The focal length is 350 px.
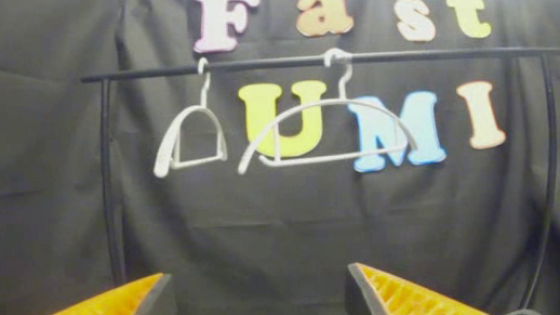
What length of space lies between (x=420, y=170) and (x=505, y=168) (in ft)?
1.161

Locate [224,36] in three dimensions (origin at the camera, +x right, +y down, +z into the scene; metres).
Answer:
(-0.226, -0.559, 1.319)

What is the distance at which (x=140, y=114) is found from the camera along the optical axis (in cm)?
124.1

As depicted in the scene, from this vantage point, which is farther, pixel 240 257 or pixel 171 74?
pixel 240 257

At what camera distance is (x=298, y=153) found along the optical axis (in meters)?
1.237

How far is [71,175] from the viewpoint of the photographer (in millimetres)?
1028

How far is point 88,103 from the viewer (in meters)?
1.138

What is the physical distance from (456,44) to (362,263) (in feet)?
3.215

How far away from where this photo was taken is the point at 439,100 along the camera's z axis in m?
1.172

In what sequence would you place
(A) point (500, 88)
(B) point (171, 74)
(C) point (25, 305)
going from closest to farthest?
1. (B) point (171, 74)
2. (C) point (25, 305)
3. (A) point (500, 88)

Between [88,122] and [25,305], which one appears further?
[88,122]

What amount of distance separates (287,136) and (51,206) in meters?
0.861

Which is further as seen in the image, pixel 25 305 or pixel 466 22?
pixel 466 22

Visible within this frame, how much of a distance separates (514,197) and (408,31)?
0.844 meters

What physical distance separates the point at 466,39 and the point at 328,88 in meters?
0.611

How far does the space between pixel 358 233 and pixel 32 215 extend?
104.7 cm

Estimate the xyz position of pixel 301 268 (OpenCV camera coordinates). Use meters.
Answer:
(0.078, 0.439, 1.138)

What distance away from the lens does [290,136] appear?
1.251 meters

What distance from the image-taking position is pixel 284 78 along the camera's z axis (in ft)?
4.190

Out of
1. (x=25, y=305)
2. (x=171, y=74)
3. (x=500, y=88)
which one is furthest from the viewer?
(x=500, y=88)

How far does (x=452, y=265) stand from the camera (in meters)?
1.135

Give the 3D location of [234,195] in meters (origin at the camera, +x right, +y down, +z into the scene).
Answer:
(-0.155, 0.151, 1.177)

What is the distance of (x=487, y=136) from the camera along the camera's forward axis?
1.115 m
